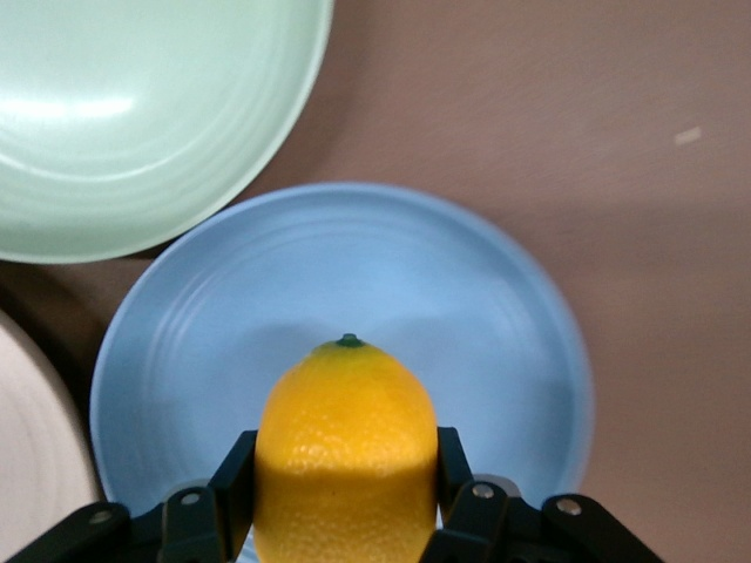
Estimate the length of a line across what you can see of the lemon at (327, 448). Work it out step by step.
Physical size ≈ 5.4 cm
Edges: (256, 448), (437, 448)
Apparent size = 437 − 256 = 181 px
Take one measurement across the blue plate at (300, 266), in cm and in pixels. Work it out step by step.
Physical size ≈ 20.3 cm
Edges: (101, 351), (581, 341)
Apparent size = √((581 − 101)² + (351 − 341)²) = 480 px
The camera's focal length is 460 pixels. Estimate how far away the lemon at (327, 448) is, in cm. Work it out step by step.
Depth = focal length × physical size ÷ apparent size = 460 × 5.4 ÷ 181 = 13.7 cm
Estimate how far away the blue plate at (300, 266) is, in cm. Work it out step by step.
Depth = focal length × physical size ÷ apparent size = 460 × 20.3 ÷ 480 = 19.5 cm
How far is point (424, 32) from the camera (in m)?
0.181
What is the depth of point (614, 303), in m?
0.208
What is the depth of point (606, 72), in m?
0.188
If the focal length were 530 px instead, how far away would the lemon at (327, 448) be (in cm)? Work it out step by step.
Depth = focal length × physical size ÷ apparent size = 530 × 5.4 ÷ 181 = 15.8 cm
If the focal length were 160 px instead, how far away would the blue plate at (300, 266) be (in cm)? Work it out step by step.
Depth = focal length × physical size ÷ apparent size = 160 × 20.3 ÷ 480 = 6.8 cm
